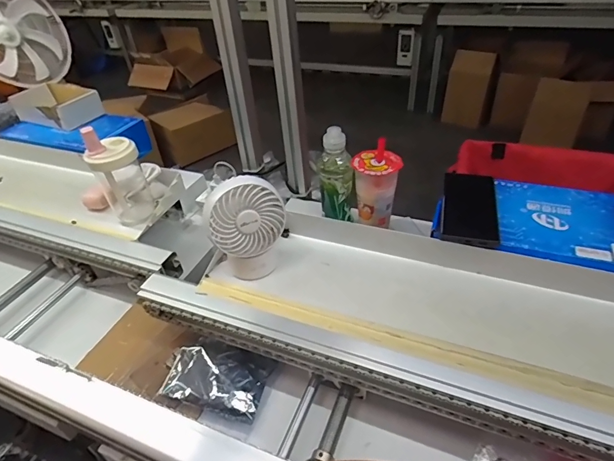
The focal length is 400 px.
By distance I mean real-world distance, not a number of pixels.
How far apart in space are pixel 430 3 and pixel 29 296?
7.377ft

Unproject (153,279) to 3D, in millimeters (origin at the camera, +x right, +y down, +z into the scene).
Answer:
(-238, 77, 620)

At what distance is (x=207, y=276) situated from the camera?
61.4 centimetres

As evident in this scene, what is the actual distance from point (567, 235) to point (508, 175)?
0.766 metres

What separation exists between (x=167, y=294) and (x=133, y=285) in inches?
5.29

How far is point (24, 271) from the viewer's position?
0.812 meters

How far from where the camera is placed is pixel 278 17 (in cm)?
71.6

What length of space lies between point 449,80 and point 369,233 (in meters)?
2.053

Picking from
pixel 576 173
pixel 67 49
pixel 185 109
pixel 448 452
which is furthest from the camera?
pixel 185 109

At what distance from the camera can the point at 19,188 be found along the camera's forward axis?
0.838m

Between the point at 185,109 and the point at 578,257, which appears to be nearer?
the point at 578,257

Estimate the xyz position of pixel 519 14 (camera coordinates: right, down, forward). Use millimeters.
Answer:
(1129, -1144, 2122)

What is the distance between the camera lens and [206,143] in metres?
2.081

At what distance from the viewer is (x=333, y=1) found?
2.368 metres

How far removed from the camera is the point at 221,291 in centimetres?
59.0

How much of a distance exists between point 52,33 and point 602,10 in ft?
8.112

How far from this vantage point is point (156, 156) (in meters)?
2.116

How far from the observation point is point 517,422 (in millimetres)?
429

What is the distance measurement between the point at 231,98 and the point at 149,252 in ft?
1.308

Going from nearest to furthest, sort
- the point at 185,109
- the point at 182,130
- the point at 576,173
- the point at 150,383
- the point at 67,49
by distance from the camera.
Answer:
the point at 150,383, the point at 576,173, the point at 67,49, the point at 182,130, the point at 185,109

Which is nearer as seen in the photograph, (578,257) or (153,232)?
(578,257)

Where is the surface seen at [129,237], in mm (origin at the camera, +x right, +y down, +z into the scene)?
(-312, 13, 703)

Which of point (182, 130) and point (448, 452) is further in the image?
point (182, 130)
